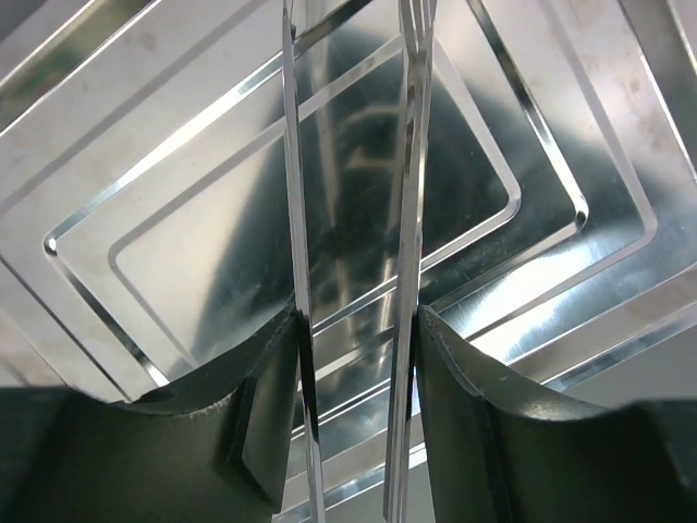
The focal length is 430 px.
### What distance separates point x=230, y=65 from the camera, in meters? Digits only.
0.175

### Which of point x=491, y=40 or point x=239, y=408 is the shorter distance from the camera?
point x=239, y=408

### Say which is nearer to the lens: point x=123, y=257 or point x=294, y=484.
point x=123, y=257

